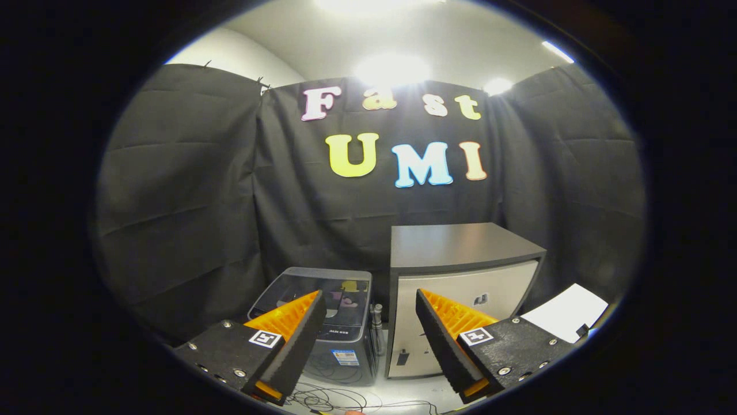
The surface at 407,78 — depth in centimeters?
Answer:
107.6
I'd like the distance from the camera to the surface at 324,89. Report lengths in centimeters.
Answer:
103.6
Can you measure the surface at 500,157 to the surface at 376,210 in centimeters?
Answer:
98.9
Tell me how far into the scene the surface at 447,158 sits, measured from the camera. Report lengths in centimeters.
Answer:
108.1
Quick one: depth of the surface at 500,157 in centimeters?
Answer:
105.5
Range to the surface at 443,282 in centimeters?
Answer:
33.4
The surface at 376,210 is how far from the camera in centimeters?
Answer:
110.2
